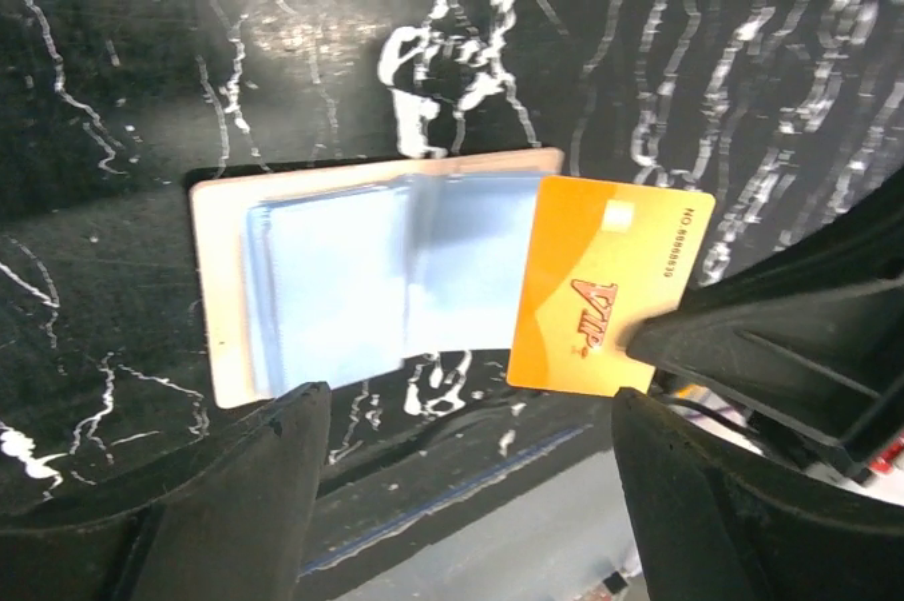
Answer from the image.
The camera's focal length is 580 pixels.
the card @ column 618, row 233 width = 2.1 in
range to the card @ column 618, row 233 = 7.2 in
